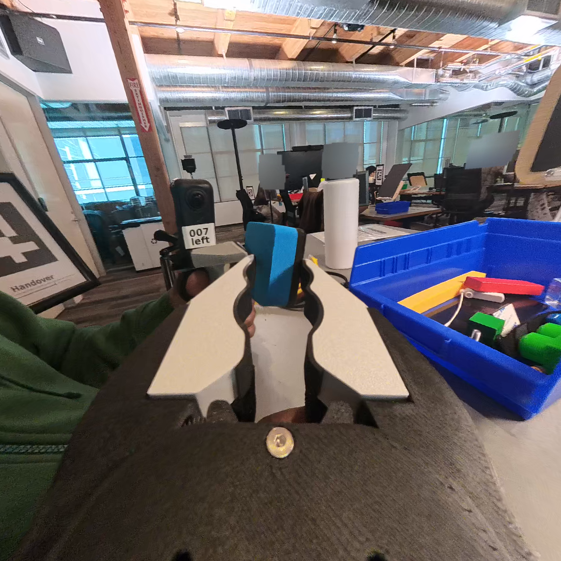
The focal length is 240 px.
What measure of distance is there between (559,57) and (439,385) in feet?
25.167

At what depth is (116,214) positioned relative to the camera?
4044mm

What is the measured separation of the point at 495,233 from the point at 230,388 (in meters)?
0.507

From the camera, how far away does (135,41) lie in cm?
297.7

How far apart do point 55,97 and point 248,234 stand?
15.967 ft

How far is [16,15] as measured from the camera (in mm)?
2607

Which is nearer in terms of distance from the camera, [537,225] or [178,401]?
[178,401]

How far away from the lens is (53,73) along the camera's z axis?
307.6cm

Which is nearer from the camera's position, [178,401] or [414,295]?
[178,401]

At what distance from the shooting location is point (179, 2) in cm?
303.3

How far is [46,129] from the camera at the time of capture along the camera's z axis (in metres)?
3.067

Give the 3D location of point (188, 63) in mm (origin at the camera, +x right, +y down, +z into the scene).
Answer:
(-1426, -3381, 3664)

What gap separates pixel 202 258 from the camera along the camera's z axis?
18.9cm

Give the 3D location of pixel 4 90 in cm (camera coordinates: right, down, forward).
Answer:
(-296.4, -203.8, 252.7)

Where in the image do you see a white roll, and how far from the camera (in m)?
(340, 224), 0.492 m

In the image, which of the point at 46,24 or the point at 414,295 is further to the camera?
the point at 46,24

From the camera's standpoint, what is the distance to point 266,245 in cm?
13.9

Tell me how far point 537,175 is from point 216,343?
686mm
